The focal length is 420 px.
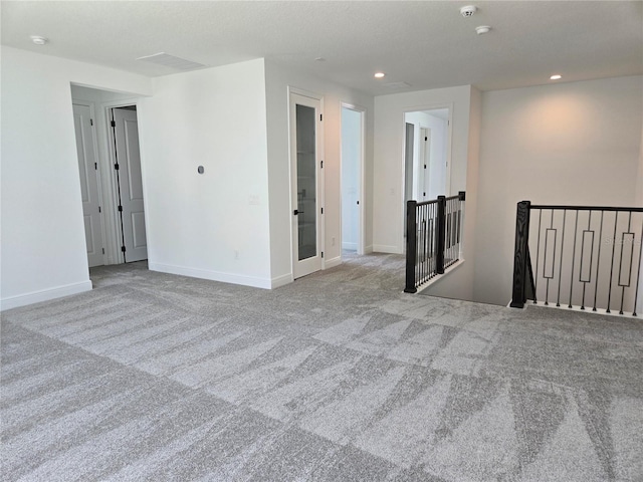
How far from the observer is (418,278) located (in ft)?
16.8

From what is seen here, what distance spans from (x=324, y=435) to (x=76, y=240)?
4.17 m

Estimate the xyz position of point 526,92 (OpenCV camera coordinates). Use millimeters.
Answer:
(3197, -2306, 6461)

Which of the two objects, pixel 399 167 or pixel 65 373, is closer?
pixel 65 373

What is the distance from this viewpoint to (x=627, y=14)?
3424mm

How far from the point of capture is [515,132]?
6656 mm

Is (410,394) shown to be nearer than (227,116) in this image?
Yes

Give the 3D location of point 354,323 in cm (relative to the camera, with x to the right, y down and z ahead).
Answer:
(30, 77, 385)

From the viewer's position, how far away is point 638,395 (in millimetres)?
2562

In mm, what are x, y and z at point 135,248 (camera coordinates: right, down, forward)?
(-3105, 126, 6918)

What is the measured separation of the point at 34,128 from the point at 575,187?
7.24 metres

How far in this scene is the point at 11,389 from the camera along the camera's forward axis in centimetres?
275

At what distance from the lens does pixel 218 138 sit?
5.17 metres

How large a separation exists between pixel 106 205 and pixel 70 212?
1.73 meters

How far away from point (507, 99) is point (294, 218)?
405cm

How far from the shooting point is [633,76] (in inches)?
225

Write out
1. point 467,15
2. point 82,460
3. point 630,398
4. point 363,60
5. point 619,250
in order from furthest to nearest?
point 619,250 > point 363,60 > point 467,15 > point 630,398 > point 82,460

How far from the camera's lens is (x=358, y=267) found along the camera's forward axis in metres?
6.20

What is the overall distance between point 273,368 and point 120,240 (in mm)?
4823

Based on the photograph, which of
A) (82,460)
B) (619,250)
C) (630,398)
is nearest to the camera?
(82,460)

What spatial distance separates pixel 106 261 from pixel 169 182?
195cm

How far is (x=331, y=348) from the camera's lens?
329 centimetres

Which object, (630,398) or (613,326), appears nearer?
(630,398)
